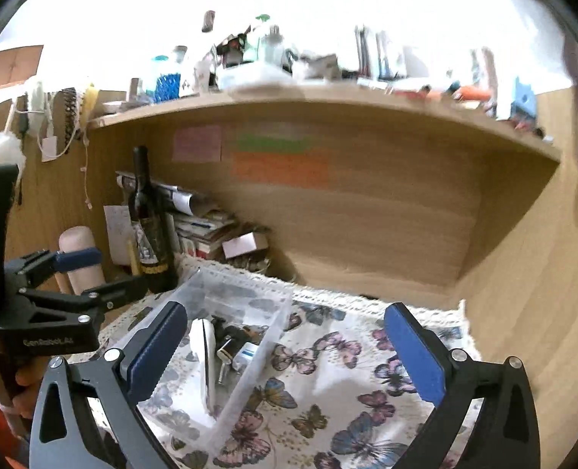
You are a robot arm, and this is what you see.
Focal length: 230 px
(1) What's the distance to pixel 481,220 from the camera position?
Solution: 33.3 centimetres
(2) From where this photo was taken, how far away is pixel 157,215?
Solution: 38.0 centimetres
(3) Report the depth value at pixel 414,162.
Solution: 36.8 centimetres
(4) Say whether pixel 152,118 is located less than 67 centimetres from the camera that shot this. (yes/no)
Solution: yes
